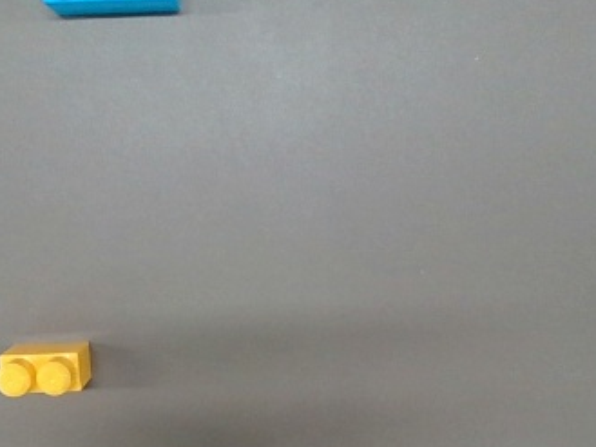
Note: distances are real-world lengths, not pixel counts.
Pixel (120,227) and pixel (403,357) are 9.9 inches apart.
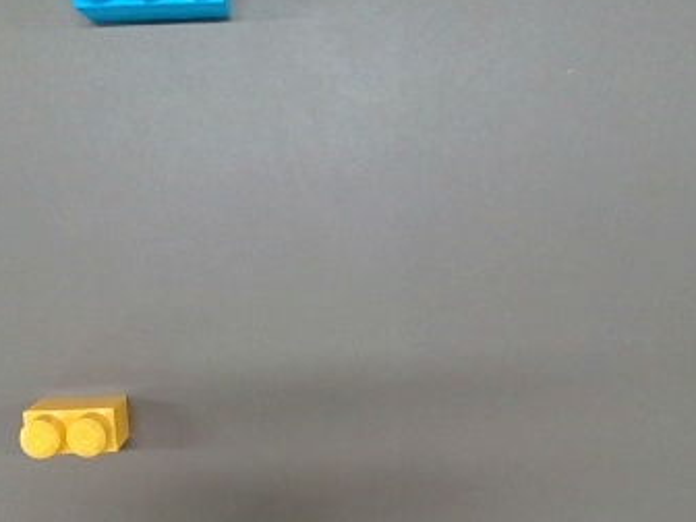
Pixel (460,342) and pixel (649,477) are 6.7 inches apart.
